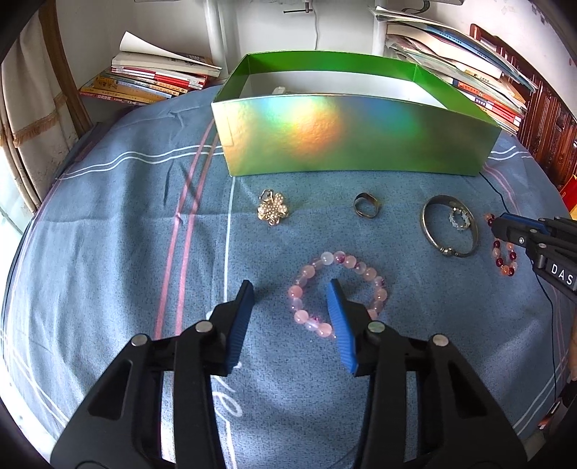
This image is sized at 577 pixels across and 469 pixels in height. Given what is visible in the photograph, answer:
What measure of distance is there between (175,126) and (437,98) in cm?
38.2

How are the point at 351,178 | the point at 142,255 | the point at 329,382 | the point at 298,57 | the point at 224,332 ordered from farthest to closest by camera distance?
the point at 298,57
the point at 351,178
the point at 142,255
the point at 329,382
the point at 224,332

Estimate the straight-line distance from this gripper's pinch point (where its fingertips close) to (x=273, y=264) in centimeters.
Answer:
1.8

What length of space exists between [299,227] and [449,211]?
0.449 ft

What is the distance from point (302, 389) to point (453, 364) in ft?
0.253

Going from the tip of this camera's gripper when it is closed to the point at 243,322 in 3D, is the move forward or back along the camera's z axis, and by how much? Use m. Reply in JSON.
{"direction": "back", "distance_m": 0.034}

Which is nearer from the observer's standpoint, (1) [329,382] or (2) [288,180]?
(1) [329,382]

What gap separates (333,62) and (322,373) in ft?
1.186

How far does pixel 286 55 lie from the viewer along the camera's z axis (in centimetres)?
24.6

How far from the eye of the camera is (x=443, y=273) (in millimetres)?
128

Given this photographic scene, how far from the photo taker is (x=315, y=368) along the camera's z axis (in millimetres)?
102

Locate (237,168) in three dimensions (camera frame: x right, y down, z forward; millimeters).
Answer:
(-43, -52, 180)

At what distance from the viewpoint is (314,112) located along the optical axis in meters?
0.139

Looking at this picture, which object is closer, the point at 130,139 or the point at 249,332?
the point at 249,332

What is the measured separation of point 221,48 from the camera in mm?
331

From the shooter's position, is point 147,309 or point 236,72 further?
point 236,72

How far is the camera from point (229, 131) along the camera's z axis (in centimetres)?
15.0

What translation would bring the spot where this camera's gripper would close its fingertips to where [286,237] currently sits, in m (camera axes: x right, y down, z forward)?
(-0.001, -0.029, 0.021)

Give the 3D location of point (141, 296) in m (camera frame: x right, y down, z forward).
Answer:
(-0.103, 0.047, 0.126)

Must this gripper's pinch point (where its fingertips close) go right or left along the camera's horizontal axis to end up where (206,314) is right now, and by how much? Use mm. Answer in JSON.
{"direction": "left", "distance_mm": 50}

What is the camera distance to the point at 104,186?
7.97 inches

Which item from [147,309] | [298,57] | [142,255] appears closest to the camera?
[147,309]

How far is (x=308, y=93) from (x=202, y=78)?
32.4cm

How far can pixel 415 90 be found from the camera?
267 millimetres

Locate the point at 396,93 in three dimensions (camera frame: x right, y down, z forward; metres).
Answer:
(0.180, -0.226, 0.287)

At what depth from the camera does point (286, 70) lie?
0.878 ft

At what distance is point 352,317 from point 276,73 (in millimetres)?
328
